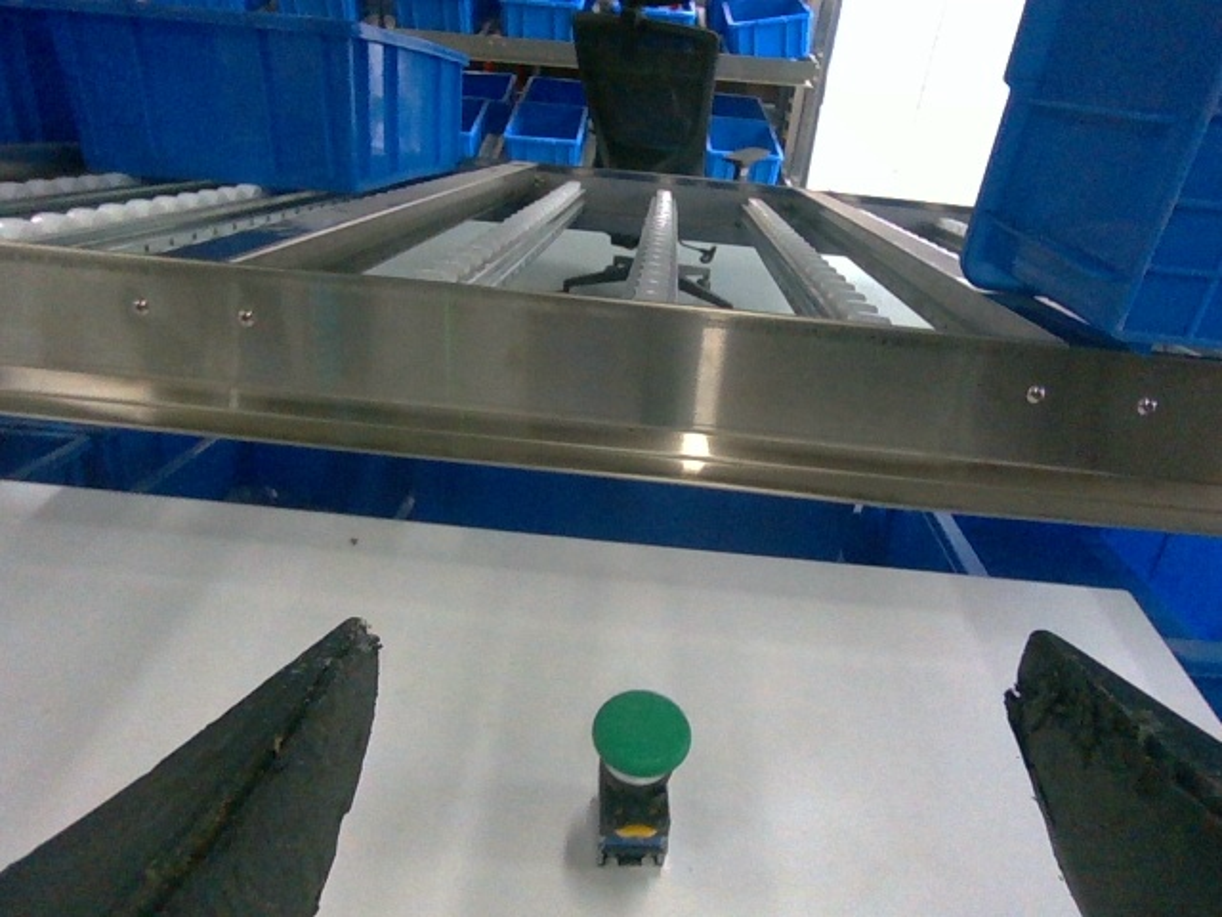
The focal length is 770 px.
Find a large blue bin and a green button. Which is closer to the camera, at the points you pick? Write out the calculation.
Large blue bin: pixel (264, 100), depth ≈ 83.3 cm
Green button: pixel (642, 730), depth ≈ 29.4 cm
Depths: 29.4 < 83.3
Closer to the camera: green button
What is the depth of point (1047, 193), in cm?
42.2
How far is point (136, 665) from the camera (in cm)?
39.3
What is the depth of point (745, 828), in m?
0.343
